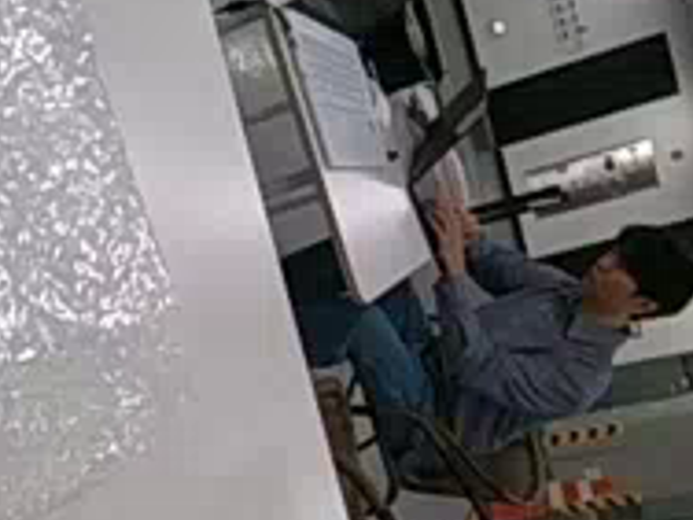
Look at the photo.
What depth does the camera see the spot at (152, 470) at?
around 1.3 feet
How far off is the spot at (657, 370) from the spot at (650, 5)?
around 14.3 feet
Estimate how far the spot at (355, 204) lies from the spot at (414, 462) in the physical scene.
around 3.3 feet
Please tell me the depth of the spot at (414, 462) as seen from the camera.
around 6.7 feet
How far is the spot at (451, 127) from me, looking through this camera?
around 5.5 feet
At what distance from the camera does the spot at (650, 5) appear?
around 31.3 feet
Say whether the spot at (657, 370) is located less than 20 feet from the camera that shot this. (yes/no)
no
